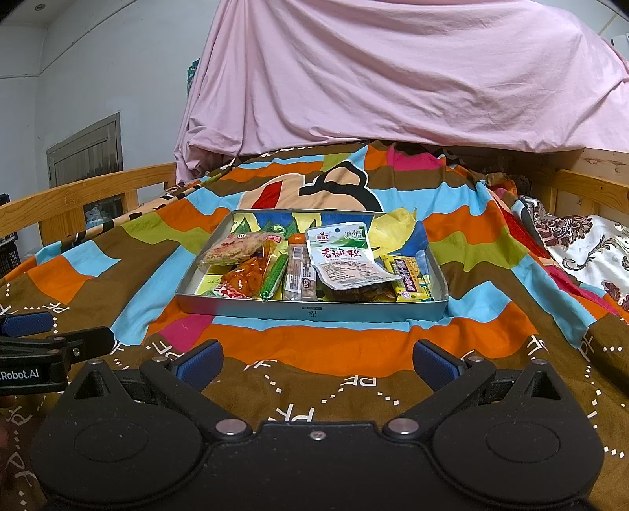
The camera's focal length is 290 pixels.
Input: How much extra depth does the spot at <128, 140> have over the spot at <249, 282>?
A) 779 millimetres
B) 1571 millimetres
Output: A)
Input: The spot at <254, 79> nearer to the lens than the spot at <456, 302>?
A) Yes
B) No
Output: B)
Input: If I'm looking through this camera, how far away is the spot at <385, 222>?
A) 240 millimetres
B) 109 millimetres
C) 525 millimetres
D) 50 millimetres
Output: C)
Input: Report the depth value at the spot at <169, 98>.
A) 546 millimetres
B) 1047 millimetres
Output: B)
Input: Estimate the distance that separates the spot at <249, 282> and the spot at <385, 222>.
A) 558 millimetres
B) 138 millimetres
C) 278 millimetres
Output: C)
Input: Depth estimate for the spot at <179, 108>, please.
A) 1060 millimetres
B) 581 millimetres
Output: A)
